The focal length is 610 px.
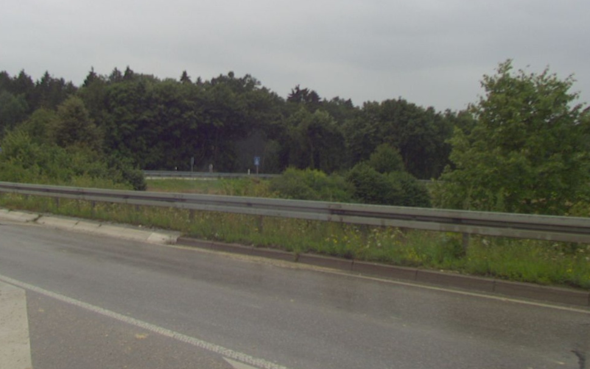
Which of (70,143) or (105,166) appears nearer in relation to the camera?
(105,166)

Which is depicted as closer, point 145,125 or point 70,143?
point 70,143

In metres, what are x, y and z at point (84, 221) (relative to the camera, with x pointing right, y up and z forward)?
(-5.40, -0.95, 15.03)

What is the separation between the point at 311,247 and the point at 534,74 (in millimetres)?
6792

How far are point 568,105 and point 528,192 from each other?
6.69 ft

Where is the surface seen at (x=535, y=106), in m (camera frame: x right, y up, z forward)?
(4.76, 1.56, 13.15)

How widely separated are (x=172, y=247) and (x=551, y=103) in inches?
317

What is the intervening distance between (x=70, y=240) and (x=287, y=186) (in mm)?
48685

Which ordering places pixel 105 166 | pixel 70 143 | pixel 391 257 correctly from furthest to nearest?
pixel 70 143 > pixel 105 166 > pixel 391 257

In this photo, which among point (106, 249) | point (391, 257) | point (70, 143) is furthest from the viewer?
point (70, 143)

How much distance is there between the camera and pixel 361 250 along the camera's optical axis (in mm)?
9412

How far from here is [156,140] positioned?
76.7 m

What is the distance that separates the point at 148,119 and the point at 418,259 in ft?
233

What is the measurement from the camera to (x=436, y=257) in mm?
8954

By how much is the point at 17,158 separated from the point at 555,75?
82.6 feet

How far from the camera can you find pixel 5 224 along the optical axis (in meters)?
15.1

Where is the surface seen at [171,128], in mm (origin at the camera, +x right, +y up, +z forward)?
(-16126, 6948, 77379)

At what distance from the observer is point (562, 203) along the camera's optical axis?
13.4 meters

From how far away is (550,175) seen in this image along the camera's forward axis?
13107 mm

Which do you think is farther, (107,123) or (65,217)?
(107,123)

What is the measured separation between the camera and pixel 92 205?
15458mm

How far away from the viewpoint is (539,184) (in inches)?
510

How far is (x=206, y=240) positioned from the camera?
11.4 meters
